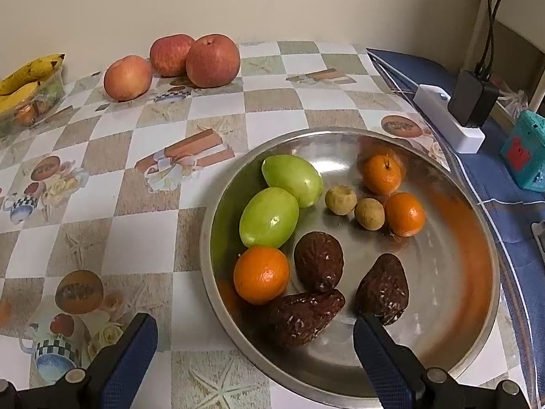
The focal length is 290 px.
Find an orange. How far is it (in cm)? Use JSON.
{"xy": [260, 270], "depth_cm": 18.2}
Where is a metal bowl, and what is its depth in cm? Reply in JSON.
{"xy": [448, 263], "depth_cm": 20.7}
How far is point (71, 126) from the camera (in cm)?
34.2
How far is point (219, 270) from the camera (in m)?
0.192
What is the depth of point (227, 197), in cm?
22.0
